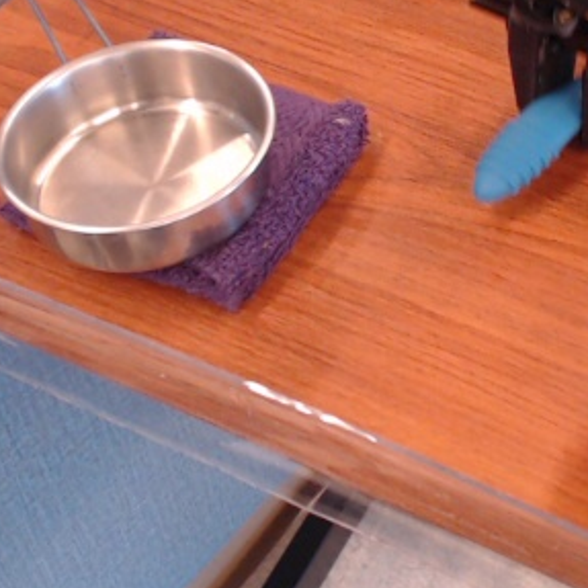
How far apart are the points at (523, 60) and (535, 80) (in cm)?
1.0
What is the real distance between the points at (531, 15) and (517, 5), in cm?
0.8
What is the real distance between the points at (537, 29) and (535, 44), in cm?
0.7
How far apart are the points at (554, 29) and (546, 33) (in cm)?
0.7
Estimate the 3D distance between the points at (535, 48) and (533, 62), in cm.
0.7
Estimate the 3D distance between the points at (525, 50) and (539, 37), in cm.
1.0
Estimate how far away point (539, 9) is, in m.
0.461
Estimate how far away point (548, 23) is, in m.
0.462
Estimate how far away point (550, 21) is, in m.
0.463
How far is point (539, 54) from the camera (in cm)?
46.9
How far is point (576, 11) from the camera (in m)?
0.442
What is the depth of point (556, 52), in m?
0.482
